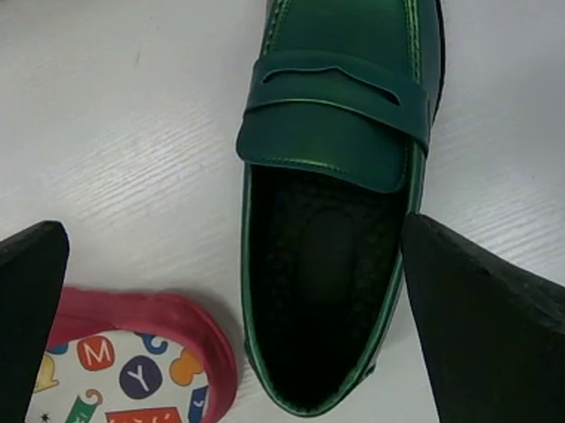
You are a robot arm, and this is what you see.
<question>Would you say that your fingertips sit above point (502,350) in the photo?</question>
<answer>yes</answer>
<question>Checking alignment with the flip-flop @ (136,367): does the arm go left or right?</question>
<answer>left</answer>
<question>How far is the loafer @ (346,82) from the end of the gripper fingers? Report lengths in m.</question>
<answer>0.144 m</answer>
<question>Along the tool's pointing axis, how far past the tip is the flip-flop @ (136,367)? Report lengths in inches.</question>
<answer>1.6 in</answer>
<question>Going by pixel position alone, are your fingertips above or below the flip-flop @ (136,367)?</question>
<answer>above</answer>
